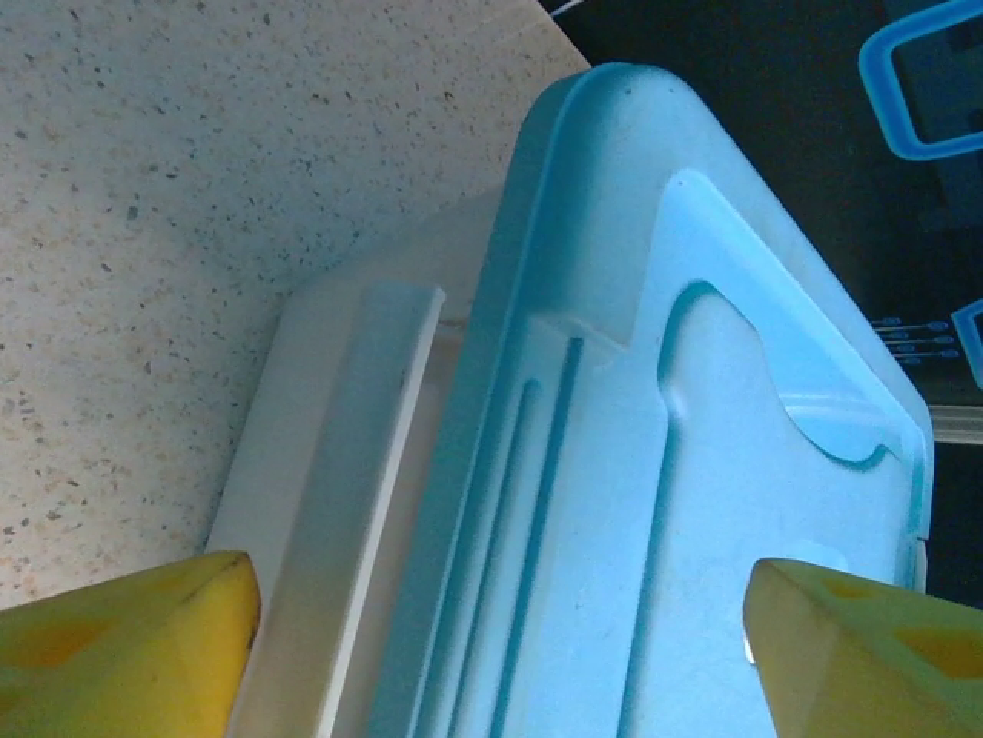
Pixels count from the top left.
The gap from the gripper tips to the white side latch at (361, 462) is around 3.0 cm.
